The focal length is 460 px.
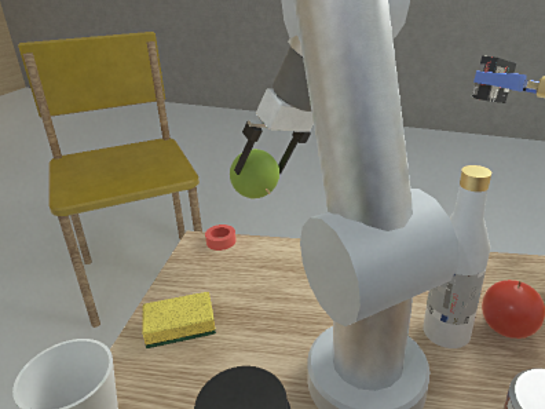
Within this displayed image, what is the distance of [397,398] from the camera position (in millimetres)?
474

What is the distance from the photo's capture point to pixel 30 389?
0.451 m

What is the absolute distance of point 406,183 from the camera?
40.5 centimetres

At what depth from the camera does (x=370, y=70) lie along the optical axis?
370 mm

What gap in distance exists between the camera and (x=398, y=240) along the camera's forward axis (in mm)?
397

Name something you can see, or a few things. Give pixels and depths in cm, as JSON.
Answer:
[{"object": "cup", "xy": [62, 384], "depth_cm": 48.4}, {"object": "bottle", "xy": [467, 282], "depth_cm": 51.8}]

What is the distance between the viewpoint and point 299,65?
1.822ft

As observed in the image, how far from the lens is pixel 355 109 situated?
0.376m

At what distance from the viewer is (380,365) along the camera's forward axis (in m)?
0.466
